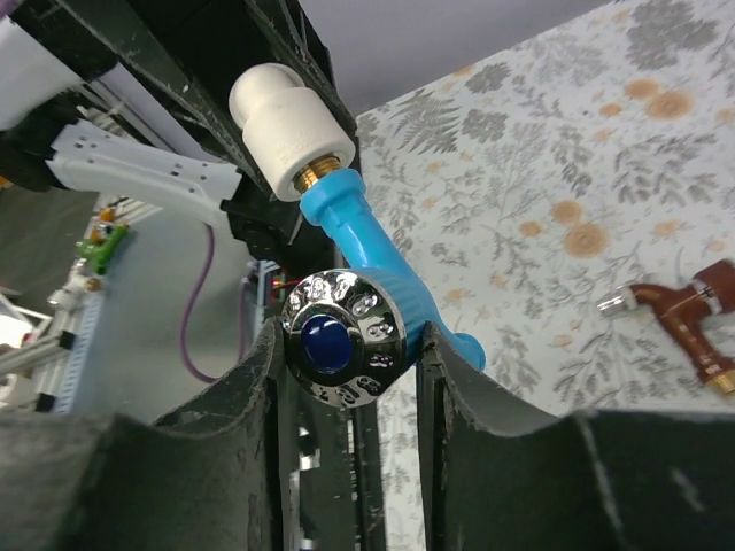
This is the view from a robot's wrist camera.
the fingertips are the origin. camera axes are x right, y down, z forward. where is the red-brown faucet, in millimeters? -> [248, 9, 198]
Using the camera's axis convention (x right, y down, z forward), give the vector in millimeters that goes from the gripper's fingertips to the white fitting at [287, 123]. -> [-28, -76, 22]
